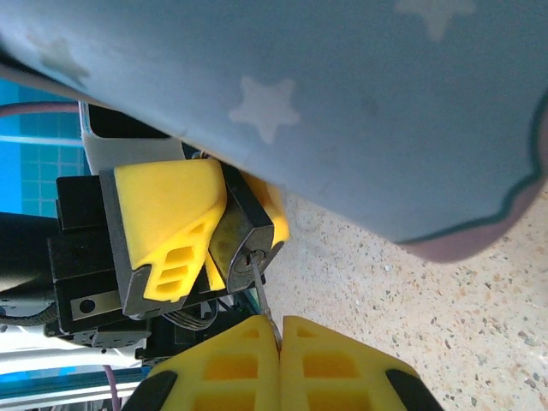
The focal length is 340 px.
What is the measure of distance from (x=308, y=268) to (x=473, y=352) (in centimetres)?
17.1

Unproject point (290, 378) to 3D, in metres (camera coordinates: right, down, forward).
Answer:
(0.003, 0.031, 0.061)

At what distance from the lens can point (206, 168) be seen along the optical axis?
0.328 ft

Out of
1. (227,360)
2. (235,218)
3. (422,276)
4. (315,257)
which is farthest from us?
(315,257)

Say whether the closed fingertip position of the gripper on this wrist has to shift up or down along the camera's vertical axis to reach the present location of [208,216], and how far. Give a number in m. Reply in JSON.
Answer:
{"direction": "up", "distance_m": 0.032}

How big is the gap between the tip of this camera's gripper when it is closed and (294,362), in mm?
27

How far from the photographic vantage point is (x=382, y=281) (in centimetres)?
19.6

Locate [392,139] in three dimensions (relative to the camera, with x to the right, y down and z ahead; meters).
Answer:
(0.012, -0.007, 0.035)

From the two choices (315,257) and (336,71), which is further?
(315,257)

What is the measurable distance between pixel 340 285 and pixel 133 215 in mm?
177

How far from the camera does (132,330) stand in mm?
265

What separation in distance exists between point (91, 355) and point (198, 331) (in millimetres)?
124

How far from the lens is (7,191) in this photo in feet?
2.140

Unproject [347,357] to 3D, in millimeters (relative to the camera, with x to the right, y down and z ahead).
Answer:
(15, 31, 70)

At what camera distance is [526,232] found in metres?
0.117

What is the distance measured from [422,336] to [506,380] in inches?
1.70

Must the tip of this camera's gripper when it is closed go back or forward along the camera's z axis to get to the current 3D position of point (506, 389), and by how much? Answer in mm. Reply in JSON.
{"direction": "forward", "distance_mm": 29}

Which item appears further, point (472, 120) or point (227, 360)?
point (227, 360)

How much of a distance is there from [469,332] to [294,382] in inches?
4.41

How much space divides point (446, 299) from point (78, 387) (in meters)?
0.763

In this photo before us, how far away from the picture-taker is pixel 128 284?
10.9cm

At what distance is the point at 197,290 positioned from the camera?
0.498 ft

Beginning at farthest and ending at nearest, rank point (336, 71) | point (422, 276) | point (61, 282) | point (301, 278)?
point (301, 278) > point (422, 276) > point (61, 282) > point (336, 71)

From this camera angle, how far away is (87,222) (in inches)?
5.74

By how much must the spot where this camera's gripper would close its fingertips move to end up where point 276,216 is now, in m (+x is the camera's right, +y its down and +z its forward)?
(-0.001, -0.032, 0.013)

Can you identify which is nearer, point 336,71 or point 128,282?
point 336,71

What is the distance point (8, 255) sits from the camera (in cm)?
18.9
